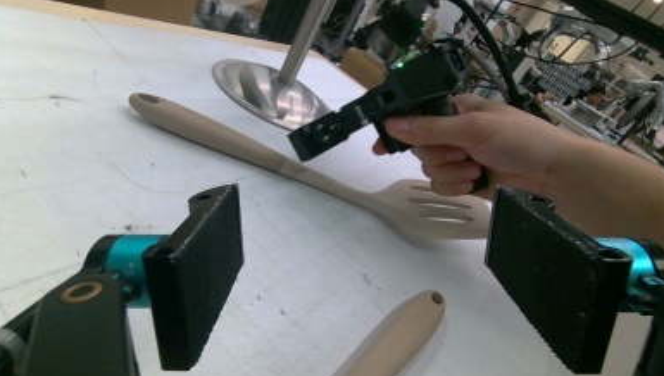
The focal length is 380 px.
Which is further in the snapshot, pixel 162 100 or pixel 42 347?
pixel 162 100

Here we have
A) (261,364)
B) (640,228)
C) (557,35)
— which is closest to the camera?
(261,364)

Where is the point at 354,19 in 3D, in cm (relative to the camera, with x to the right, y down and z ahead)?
(20.4, -152.4, 340.6)

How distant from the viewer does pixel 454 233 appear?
0.323 metres

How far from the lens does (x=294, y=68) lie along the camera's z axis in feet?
1.348

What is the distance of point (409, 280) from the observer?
0.900 ft

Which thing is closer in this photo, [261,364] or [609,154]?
[261,364]

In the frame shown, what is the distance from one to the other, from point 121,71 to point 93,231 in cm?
17.9

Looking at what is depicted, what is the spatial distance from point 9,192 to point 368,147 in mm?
335

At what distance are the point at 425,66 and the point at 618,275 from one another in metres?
0.216

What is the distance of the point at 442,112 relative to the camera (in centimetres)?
26.9

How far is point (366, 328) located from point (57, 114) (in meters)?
0.226

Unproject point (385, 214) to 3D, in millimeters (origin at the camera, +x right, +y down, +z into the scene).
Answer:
(46, 23, 325)

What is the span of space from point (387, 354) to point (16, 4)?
0.383 metres

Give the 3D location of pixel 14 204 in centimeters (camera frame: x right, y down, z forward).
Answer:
(-14.4, 0.7, 16.8)

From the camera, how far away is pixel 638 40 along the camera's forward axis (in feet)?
2.827

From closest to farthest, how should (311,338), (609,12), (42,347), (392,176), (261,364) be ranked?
(42,347) < (261,364) < (311,338) < (392,176) < (609,12)

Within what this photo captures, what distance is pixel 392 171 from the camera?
42.0 cm

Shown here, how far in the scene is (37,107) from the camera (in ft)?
0.728

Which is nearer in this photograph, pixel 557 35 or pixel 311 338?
pixel 311 338

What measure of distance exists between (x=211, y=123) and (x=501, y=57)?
21.5 centimetres

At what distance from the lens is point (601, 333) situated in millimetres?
68

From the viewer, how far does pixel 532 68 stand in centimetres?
306.5
